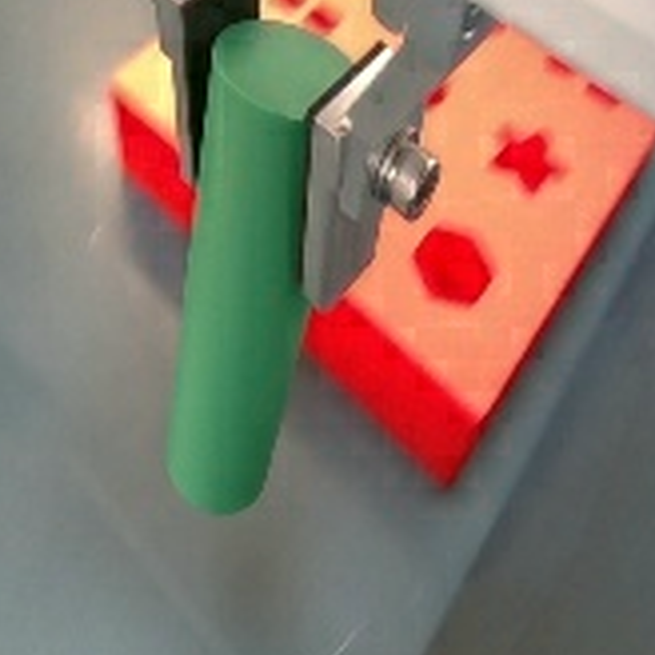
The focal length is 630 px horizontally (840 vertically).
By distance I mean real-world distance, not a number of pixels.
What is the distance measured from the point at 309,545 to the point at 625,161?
8.32 inches

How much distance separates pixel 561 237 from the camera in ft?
0.990

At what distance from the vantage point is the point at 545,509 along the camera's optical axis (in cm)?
27.0

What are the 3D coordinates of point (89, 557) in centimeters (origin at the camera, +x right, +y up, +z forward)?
(-10.2, -7.5, 25.7)

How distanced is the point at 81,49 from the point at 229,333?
323 millimetres

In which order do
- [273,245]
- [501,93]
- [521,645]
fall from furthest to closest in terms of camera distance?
[501,93]
[521,645]
[273,245]

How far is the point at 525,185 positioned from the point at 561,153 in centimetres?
2.8

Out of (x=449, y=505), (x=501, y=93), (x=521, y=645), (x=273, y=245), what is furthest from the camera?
(x=501, y=93)

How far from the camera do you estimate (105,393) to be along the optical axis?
0.961 ft

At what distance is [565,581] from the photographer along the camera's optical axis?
0.239 meters

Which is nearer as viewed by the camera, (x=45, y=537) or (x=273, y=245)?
(x=273, y=245)

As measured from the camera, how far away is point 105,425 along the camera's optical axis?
0.285 metres

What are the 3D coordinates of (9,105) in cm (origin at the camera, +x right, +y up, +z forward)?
(-20.2, 10.7, 37.4)

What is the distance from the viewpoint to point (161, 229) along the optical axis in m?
0.342

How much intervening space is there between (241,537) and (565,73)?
0.837ft

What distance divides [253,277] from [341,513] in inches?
6.16

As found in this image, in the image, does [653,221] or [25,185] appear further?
[653,221]

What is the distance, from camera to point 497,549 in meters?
0.269

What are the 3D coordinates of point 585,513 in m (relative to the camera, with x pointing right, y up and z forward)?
(0.100, -0.055, 0.257)

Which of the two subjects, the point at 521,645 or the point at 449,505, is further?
the point at 449,505

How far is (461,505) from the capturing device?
0.953ft

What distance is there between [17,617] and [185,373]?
5.49 inches

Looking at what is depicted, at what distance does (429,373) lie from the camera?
261mm
